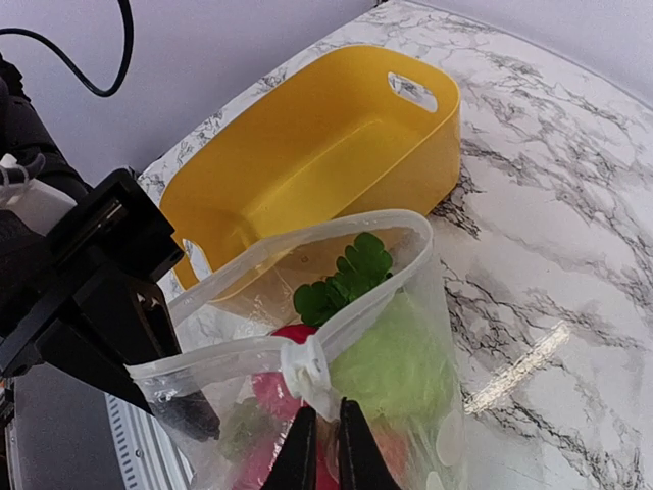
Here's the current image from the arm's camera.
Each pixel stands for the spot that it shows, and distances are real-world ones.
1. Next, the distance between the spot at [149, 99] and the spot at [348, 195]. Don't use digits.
fifty-two centimetres
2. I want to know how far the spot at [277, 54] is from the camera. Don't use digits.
seventy-two centimetres
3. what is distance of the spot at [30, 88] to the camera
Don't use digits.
forty-nine centimetres
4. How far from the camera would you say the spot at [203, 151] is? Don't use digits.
thirty-eight centimetres
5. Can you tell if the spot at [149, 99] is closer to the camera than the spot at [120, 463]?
no
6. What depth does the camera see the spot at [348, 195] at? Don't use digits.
forty-one centimetres
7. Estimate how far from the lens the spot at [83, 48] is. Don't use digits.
fifty centimetres
